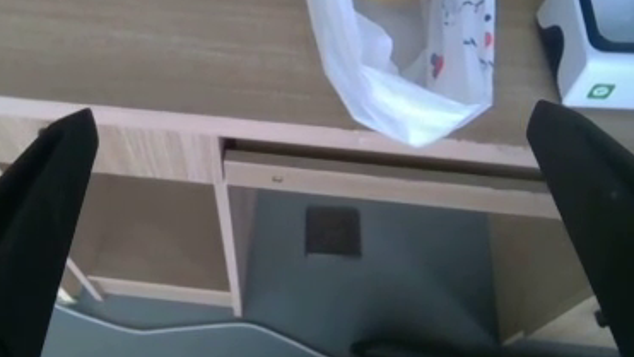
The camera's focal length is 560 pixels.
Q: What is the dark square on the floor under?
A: The desk
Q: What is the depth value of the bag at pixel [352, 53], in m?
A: About 0.415 meters.
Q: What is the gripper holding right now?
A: Nothing
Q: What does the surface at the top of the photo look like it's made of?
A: Light brown wood
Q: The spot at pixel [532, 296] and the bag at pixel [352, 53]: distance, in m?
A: I'd say 0.721 meters.
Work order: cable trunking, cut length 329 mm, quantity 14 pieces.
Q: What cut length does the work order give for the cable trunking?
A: 329 mm
